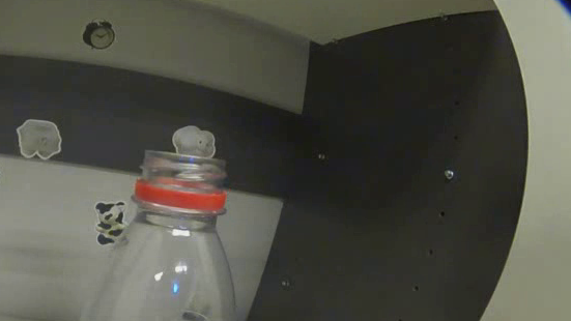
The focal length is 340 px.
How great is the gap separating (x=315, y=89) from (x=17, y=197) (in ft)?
1.208

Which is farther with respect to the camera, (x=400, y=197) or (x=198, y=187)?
(x=400, y=197)

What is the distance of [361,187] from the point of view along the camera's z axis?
0.313 m

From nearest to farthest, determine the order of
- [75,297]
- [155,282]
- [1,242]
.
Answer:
[155,282] → [1,242] → [75,297]

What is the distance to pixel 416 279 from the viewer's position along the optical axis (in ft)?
0.756

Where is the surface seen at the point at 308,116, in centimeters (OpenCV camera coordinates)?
(3.1, -6.1, 41.3)

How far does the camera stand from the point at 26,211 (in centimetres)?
24.6

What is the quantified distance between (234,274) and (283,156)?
17.5cm

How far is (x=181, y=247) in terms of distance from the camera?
93 mm

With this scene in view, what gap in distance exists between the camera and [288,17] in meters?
0.364

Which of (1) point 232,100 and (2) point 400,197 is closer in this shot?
(2) point 400,197

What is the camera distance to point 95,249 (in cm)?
28.8

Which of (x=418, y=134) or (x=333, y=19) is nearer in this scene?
(x=418, y=134)

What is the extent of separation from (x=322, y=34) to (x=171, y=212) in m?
0.369

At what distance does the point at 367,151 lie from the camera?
1.041 feet

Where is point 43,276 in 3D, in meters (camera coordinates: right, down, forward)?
(-0.246, 0.135, 0.254)

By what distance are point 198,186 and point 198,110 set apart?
270mm

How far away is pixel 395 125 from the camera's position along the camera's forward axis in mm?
294

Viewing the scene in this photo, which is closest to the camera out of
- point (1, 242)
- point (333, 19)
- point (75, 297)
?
point (1, 242)

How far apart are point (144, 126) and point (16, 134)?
0.132 metres

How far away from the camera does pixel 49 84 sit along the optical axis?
0.849ft

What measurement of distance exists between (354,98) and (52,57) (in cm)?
31.1

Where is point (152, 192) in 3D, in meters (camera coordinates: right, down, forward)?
(-0.039, 0.010, 0.092)
